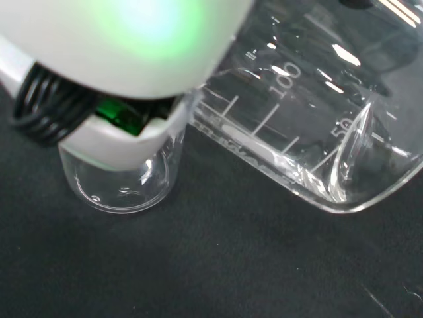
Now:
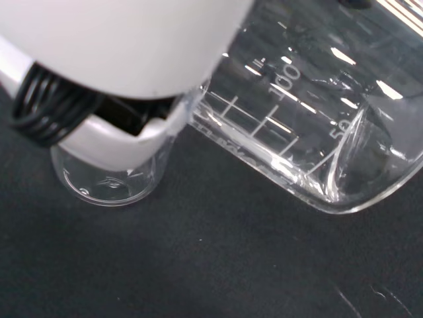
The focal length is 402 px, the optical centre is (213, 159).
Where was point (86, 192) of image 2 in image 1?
[98, 199]
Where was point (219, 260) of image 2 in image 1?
[237, 264]
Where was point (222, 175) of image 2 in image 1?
[237, 178]
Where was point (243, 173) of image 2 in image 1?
[259, 174]
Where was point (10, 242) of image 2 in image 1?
[24, 254]
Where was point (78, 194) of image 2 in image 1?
[91, 203]
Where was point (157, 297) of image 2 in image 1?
[174, 305]
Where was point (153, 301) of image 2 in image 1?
[169, 309]
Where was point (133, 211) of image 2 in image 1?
[147, 218]
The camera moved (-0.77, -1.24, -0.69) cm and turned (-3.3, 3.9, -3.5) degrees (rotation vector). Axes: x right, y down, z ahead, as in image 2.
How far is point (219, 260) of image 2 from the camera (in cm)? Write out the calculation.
Match in image 1: (237, 264)
Lens distortion: small
Without the rotation = (237, 264) rotated by (3.3, -3.9, 3.5) degrees = (204, 240)
Shift in y = 240 − 260 = -20 px
Pixels from centre = 240 − 159 = 81 px
Depth = (focal length × move down − pixels from centre × move ahead) ÷ shift = (402 × (-1.24) − 81 × (-0.69)) ÷ (-20) = (-498.48 − (-55.89)) ÷ (-20) = -442.59 ÷ (-20) = 22.1 cm
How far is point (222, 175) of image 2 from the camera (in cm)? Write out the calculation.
Match in image 1: (237, 178)
Lens distortion: small
Without the rotation = (237, 178) rotated by (3.3, -3.9, 3.5) degrees = (209, 155)
Shift in y = 155 − 175 = -20 px
Pixels from centre = 155 − 159 = -4 px
Depth = (focal length × move down − pixels from centre × move ahead) ÷ shift = (402 × (-1.24) − (-4) × (-0.69)) ÷ (-20) = (-498.48 − 2.76) ÷ (-20) = -501.24 ÷ (-20) = 25.1 cm
